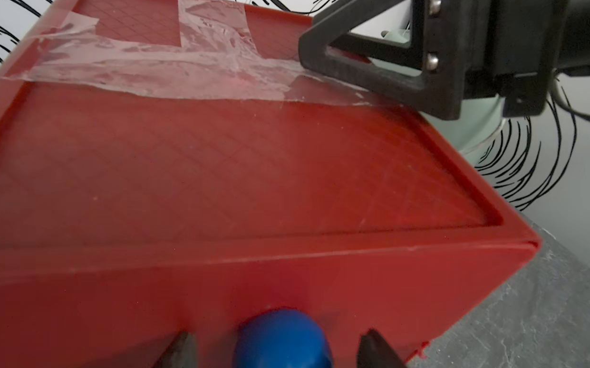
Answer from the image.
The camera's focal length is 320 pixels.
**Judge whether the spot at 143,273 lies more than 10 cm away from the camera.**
no

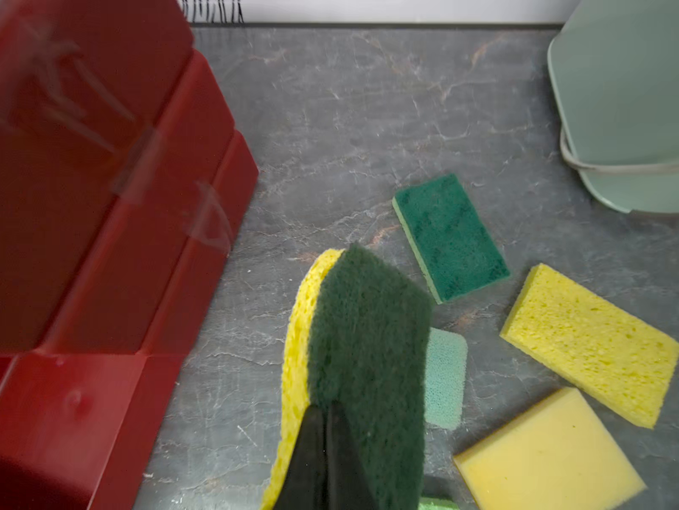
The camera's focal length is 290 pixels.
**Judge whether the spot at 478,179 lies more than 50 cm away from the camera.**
no

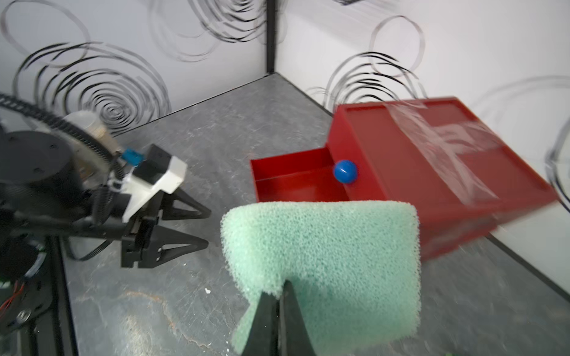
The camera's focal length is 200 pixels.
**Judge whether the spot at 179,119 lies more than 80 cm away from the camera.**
no

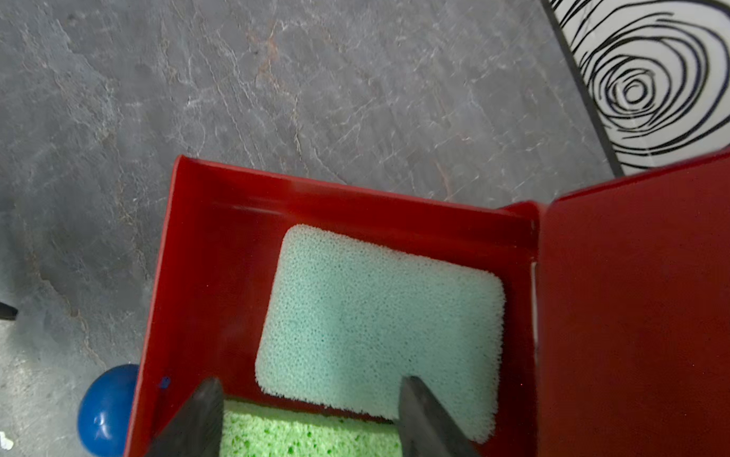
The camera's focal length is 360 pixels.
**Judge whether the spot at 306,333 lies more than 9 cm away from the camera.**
yes

